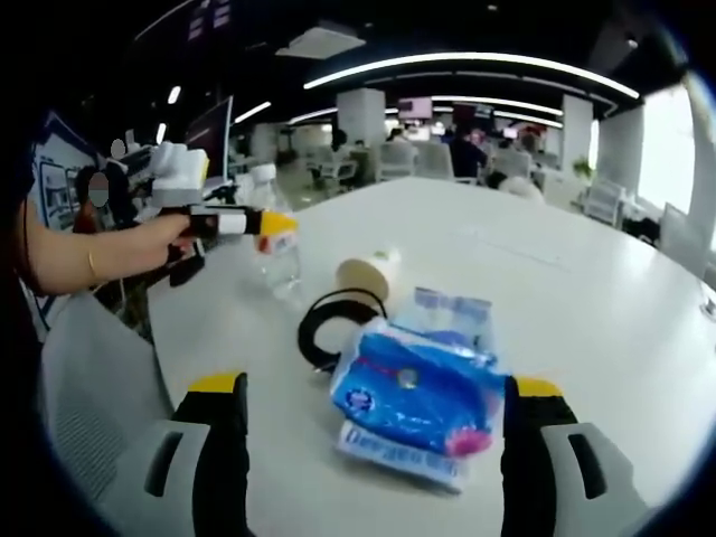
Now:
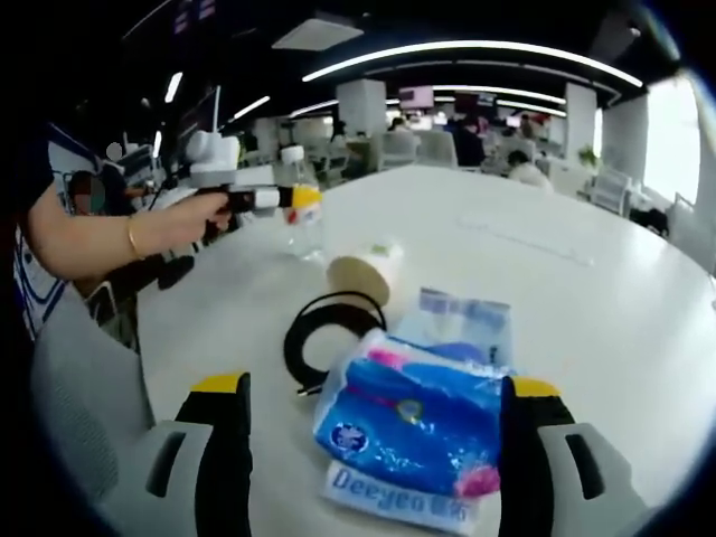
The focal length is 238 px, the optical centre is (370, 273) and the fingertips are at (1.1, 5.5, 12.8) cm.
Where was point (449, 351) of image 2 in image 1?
[440, 337]
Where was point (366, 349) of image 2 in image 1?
[372, 332]
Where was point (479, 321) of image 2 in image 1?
[465, 315]
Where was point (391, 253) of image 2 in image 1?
[390, 257]
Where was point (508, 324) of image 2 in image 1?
[489, 318]
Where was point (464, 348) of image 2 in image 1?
[453, 335]
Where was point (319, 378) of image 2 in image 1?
[331, 359]
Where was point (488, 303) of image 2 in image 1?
[472, 300]
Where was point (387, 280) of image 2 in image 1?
[388, 279]
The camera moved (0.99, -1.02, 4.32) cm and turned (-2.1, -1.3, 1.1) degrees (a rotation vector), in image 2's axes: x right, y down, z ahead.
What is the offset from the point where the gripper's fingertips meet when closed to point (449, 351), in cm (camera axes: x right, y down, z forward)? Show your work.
Match in image 1: (440, 337)
Lens distortion: too large to triangulate
Depth by eye ≈ 18.7 cm
Right of the camera ≈ 6.7 cm
Down from the camera ≈ 6.7 cm
Offset = (right, down, depth) - fingertips = (6.7, 6.7, 18.7) - (1.1, 5.5, 12.8) = (5.6, 1.2, 5.9) cm
Between the fingers? no
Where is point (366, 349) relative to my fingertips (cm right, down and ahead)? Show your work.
Match in image 1: (372, 332)
Lens distortion: small
With the camera's turn undone = (372, 332) rotated by (2.1, 1.3, -1.1) degrees = (378, 323)
Shift in y = 323 - 349 = -26 px
Pixels from centre = 323 - 273 = 50 px
Depth = (focal length · move down - pixels from centre · move ahead) / shift = (238 · (-1.02) - 50 · 4.32) / (-26) = (-242.76 - 216) / (-26) = -458.76 / (-26) = 17.6 cm
Right of the camera ≈ -0.3 cm
Down from the camera ≈ 5.9 cm
Offset = (right, down, depth) - fingertips = (-0.3, 5.9, 17.6) - (1.1, 5.5, 12.8) = (-1.4, 0.4, 4.8) cm
Between the fingers? no
